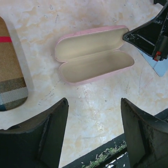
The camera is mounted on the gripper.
Counting only the direction the gripper points, the oblong pink case @ (93, 54) is ahead of the jaw tips by 16.2 cm.
Depth-wise, along the approach, the pale blue cloth @ (160, 64) lies in front of the fingers by 21.5 cm.
The left-right offset of the pale blue cloth @ (160, 64) with respect to the end effector is 18.8 cm to the right.
